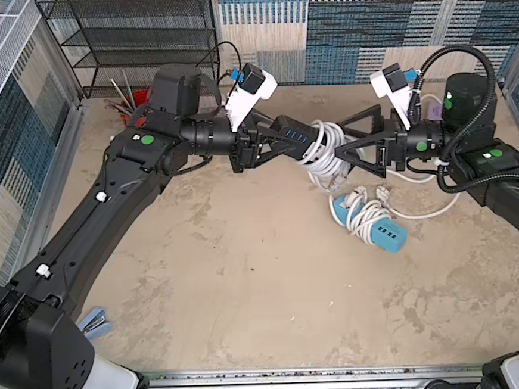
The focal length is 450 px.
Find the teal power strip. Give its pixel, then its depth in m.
(387, 235), 0.889 m
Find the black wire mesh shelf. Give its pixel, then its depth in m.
(106, 18), 1.102 m
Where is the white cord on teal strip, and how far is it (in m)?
(355, 211), 0.915 m
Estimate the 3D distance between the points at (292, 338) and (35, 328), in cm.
54.4
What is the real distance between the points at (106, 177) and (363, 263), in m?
0.584
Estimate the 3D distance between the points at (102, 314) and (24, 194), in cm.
36.2
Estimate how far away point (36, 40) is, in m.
1.082
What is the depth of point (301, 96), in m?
1.227
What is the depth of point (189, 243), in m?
0.958
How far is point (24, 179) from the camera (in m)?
1.025
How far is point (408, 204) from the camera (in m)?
1.003
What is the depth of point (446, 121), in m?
0.645
